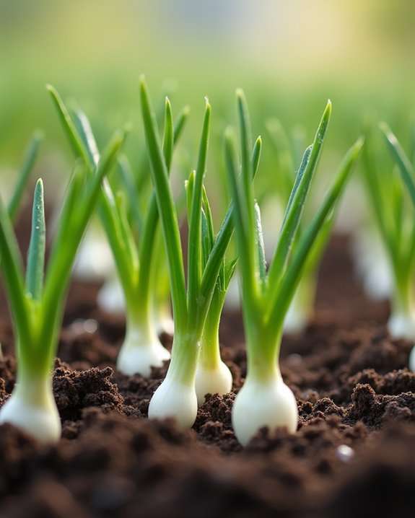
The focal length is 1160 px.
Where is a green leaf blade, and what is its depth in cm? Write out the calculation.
Pixel: (36, 245)
Endpoints: (33, 299), (39, 179)
Size in the image = √((39 − 33)² + (299 − 179)²) = 120 px
Actual size ≈ 5.2 cm
Depth = focal length × actual size ÷ size in the image = 1160 × 5.2 ÷ 120 = 50.3 cm
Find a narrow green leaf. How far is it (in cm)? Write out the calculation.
Pixel: (196, 220)
Endpoints: (192, 315), (205, 101)
Size in the image = √((205 − 192)² + (315 − 101)²) = 214 px
Actual size ≈ 9.7 cm
Depth = focal length × actual size ÷ size in the image = 1160 × 9.7 ÷ 214 = 52.6 cm
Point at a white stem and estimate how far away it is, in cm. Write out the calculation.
Pixel: (178, 386)
Endpoints: (172, 418), (188, 336)
Size in the image = √((188 − 172)² + (418 − 336)²) = 84 px
Actual size ≈ 3.7 cm
Depth = focal length × actual size ÷ size in the image = 1160 × 3.7 ÷ 84 = 51.1 cm
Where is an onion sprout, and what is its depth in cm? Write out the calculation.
Pixel: (274, 278)
Endpoints: (245, 443), (329, 102)
Size in the image = √((329 − 245)² + (443 − 102)²) = 351 px
Actual size ≈ 15.1 cm
Depth = focal length × actual size ÷ size in the image = 1160 × 15.1 ÷ 351 = 49.9 cm
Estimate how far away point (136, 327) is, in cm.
63.3
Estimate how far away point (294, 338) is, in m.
0.78
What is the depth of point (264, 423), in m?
0.50
